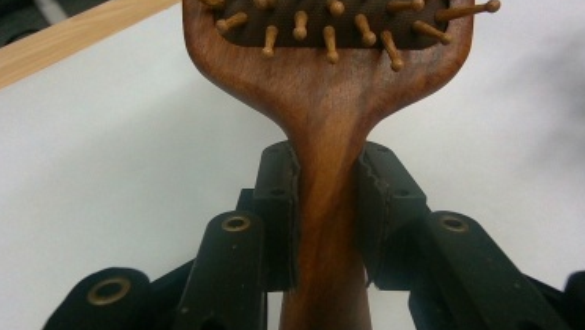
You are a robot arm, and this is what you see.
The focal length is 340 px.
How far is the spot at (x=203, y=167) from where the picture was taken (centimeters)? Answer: 26 cm from the camera.
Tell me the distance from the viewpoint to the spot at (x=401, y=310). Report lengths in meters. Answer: Somewhere near 0.21 m.
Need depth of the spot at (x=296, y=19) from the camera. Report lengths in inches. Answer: Roughly 3 in from the viewpoint.
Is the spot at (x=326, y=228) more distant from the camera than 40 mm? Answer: Yes
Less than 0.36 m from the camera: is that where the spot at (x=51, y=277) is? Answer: Yes
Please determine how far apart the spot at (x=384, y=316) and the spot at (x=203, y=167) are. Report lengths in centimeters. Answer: roughly 16 cm
